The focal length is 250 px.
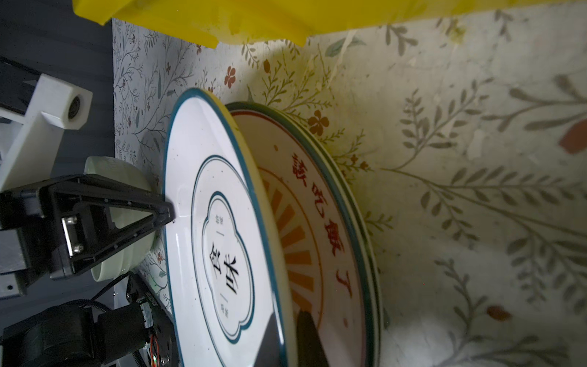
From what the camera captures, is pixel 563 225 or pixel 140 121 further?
pixel 140 121

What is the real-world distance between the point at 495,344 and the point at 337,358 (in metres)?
0.061

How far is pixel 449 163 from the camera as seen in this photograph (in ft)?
0.321

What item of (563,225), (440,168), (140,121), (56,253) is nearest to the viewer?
(563,225)

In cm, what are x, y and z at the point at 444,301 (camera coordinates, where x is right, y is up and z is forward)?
(6.2, -4.5, 10.0)

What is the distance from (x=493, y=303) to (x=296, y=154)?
0.096 m

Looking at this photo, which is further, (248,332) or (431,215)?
(248,332)

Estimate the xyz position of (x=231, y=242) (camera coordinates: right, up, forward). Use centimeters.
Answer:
(-3.9, -3.4, 15.4)

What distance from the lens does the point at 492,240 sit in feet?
0.293

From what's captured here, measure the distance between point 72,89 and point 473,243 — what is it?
0.262 meters

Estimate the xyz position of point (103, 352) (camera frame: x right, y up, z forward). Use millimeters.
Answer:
(-249, -207, 319)

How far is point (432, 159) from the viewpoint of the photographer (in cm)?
10.2

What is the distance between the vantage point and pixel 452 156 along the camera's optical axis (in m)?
0.097

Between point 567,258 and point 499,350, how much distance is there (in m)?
0.039

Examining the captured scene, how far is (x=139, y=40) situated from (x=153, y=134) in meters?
0.148

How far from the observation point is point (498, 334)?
0.292 feet

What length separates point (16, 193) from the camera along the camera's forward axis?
0.530 ft

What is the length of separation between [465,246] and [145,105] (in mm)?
416

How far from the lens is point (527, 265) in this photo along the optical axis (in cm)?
8.3

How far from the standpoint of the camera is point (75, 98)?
0.191m

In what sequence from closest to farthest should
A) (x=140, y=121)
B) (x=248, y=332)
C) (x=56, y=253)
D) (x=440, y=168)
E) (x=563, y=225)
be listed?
(x=563, y=225) < (x=440, y=168) < (x=248, y=332) < (x=56, y=253) < (x=140, y=121)

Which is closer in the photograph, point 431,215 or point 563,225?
point 563,225

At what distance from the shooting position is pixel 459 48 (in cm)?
9.4
